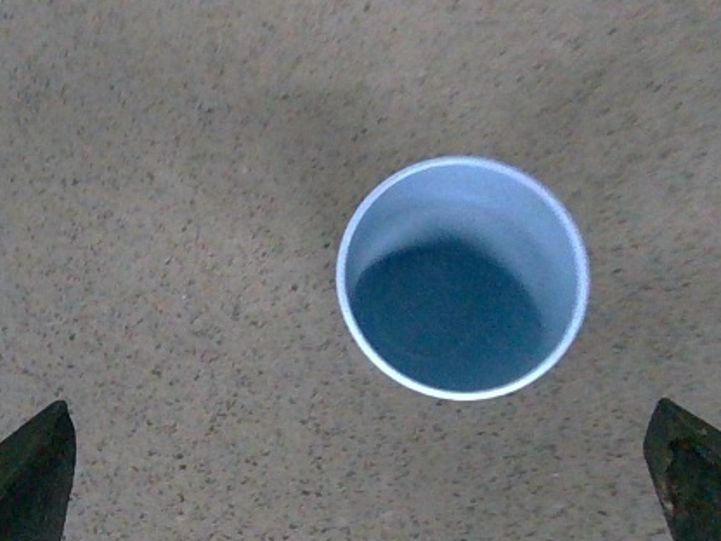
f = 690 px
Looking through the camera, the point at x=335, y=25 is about 357 millimeters away.
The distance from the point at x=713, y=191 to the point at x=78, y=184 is 304 millimeters.
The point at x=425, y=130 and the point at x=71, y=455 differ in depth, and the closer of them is the point at x=71, y=455.
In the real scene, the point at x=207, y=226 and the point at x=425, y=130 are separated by 116 millimeters, point to point.
